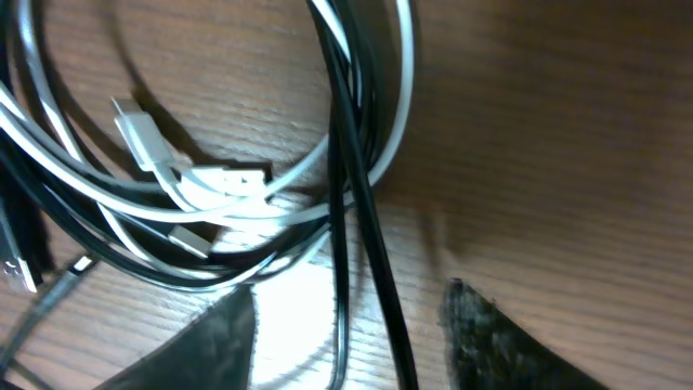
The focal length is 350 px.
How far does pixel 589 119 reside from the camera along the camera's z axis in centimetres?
10.0

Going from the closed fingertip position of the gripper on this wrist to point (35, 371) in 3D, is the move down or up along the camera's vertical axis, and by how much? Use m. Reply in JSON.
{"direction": "down", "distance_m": 0.037}

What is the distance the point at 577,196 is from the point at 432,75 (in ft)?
0.187

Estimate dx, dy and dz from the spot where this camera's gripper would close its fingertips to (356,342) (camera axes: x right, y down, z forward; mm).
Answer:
(5, 18, 29)

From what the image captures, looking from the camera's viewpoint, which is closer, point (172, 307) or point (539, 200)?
point (539, 200)

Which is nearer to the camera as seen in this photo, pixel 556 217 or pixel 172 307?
pixel 556 217

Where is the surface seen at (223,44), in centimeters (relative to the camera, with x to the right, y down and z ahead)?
(-3.6, -4.4, 10.4)

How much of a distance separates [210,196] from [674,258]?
145 mm

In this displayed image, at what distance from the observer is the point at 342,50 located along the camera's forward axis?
9.5 cm

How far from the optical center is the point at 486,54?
9.8 centimetres

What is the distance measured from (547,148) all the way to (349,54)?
0.064 meters

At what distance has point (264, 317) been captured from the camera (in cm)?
12.5

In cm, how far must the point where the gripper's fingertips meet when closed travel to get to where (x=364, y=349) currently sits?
3.7

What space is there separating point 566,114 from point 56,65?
0.157 metres

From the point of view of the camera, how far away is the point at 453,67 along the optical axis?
0.100 metres

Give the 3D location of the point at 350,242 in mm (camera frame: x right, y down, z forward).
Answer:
(2, 16, 114)

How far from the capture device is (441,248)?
4.45 inches

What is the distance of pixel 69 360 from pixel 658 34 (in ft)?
0.741

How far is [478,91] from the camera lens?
0.101 m

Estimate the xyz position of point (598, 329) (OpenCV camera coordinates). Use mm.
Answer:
(84, 45, 114)

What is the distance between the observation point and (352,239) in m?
0.114

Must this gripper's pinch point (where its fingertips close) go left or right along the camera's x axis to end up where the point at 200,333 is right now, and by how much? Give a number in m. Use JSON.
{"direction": "left", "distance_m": 0.027}

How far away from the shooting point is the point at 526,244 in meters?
0.110

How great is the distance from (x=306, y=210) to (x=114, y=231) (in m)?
0.067
